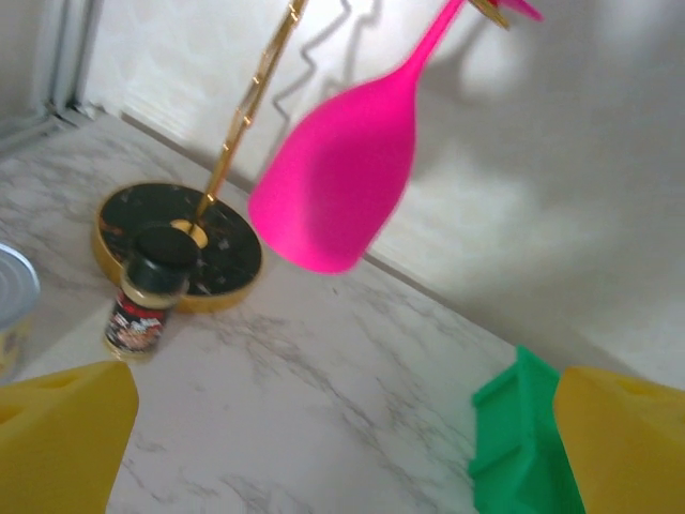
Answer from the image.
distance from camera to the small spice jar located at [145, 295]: 10.1 in.
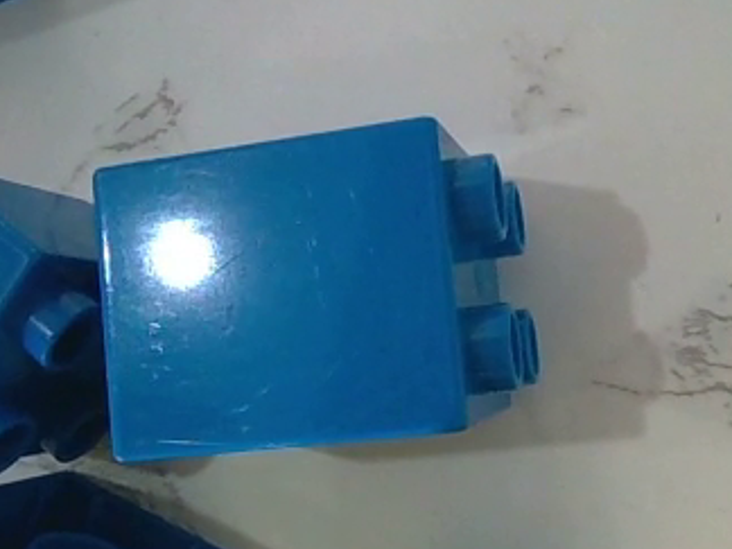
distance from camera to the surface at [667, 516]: 4.3 in.
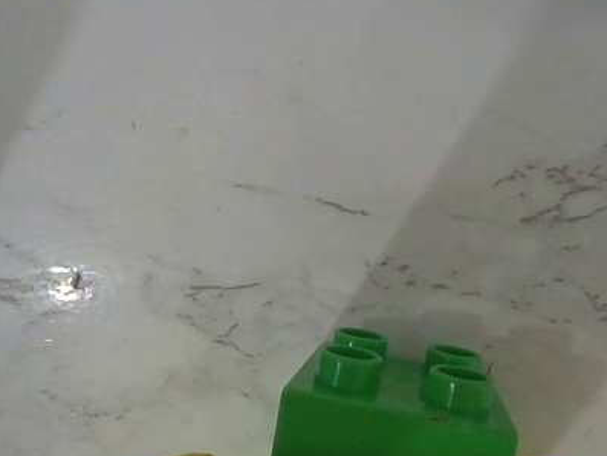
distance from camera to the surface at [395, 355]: 4.2 in.
